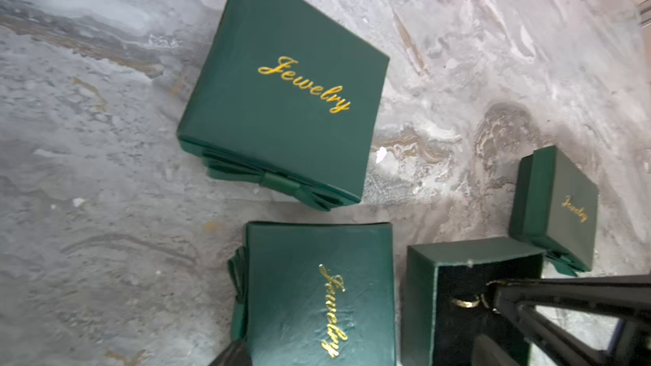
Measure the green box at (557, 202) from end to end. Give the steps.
True span ≈ 9.1 cm
Edges: (548, 258), (565, 154)
Span in pixels = √((565 - 548)² + (258 - 154)²) = 105 px
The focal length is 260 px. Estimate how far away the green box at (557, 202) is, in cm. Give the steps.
Distance = focal length · true span / span in pixels = 260 · 9.1 / 105 = 22.5 cm
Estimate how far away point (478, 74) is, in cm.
25.1
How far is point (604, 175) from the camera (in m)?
0.365
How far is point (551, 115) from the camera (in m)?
0.311
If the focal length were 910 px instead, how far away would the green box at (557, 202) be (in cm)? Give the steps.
Distance = focal length · true span / span in pixels = 910 · 9.1 / 105 = 78.9 cm
